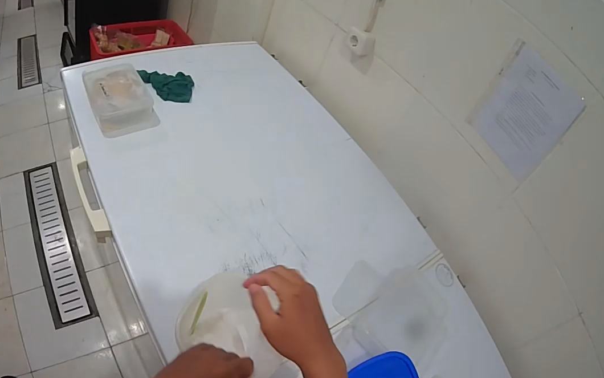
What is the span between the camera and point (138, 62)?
43.47 inches

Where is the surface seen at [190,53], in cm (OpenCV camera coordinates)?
(-40.7, -53.8, 124.3)

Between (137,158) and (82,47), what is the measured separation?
5.918ft

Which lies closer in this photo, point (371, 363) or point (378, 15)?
point (371, 363)

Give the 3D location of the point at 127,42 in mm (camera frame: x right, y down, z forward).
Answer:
(-1096, -1019, 1982)

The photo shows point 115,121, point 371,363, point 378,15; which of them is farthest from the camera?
point 378,15

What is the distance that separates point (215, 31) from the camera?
1.75 m

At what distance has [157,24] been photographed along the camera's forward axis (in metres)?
2.19

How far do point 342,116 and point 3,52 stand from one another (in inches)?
133.34

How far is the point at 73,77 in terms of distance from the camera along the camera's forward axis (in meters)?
0.89

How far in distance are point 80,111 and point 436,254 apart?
3.707 ft

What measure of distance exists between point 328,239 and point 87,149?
26.45 inches

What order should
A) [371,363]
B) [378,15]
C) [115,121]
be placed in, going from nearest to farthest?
[371,363], [115,121], [378,15]

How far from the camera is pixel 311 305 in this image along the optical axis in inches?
15.50

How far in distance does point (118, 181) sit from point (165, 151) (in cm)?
15.1

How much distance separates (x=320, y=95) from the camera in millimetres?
1366

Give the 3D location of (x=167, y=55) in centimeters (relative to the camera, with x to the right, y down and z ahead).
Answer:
(-48.3, -51.9, 119.3)

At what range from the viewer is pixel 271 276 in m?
0.42

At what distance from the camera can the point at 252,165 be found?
931 mm

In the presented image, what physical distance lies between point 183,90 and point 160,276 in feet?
2.08

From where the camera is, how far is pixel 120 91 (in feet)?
2.87
